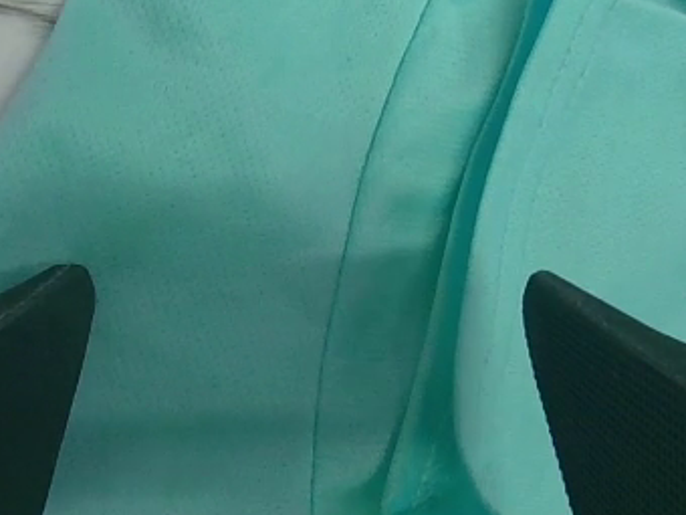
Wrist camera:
depth reading for point <202, 320>: 159 mm
the mint cloth @ <224, 106> depth (from camera): 151 mm
